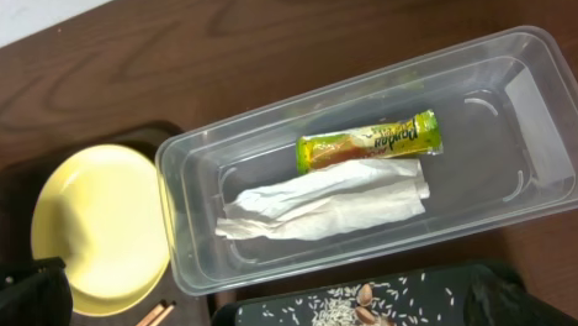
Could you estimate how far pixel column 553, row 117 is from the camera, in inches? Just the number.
12.2
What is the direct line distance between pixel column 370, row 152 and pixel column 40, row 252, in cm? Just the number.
39.5
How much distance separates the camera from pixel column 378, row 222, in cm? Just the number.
36.7
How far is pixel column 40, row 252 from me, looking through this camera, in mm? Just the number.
454
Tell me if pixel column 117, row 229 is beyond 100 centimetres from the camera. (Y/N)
N
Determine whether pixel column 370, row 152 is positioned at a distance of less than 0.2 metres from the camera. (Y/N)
N
